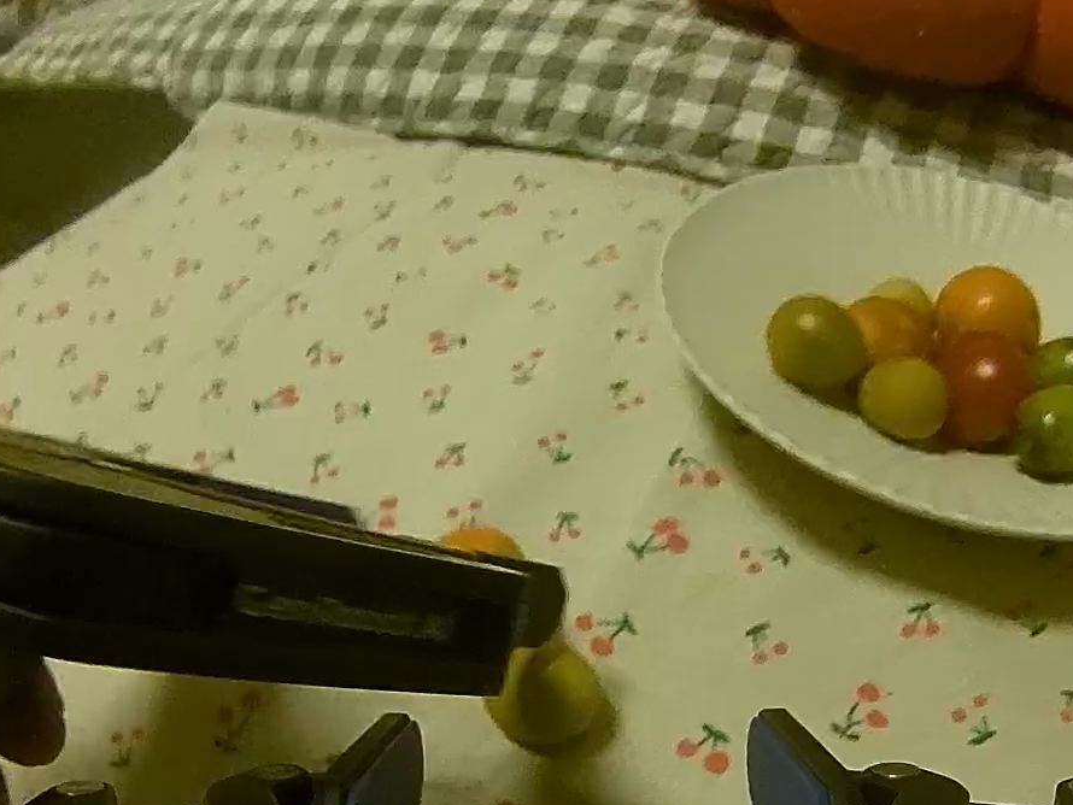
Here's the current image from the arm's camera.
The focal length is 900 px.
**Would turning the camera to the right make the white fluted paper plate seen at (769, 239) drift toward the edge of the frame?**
no

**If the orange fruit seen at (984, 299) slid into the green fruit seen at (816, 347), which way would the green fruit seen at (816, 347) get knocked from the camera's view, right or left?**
left

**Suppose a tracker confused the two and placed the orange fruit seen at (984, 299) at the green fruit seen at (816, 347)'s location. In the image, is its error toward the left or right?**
left

